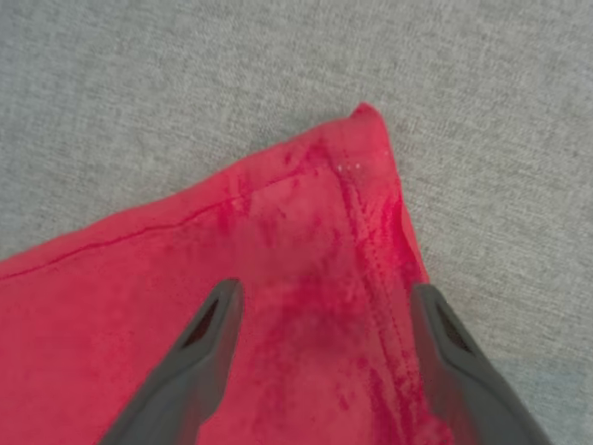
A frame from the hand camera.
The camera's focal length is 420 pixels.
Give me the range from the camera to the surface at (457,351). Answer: 8 cm
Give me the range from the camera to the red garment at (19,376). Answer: 13 cm
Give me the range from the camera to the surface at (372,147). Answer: 12 cm
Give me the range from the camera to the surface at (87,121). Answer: 13 cm
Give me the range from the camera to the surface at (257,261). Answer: 12 cm
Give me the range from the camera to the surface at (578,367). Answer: 12 cm
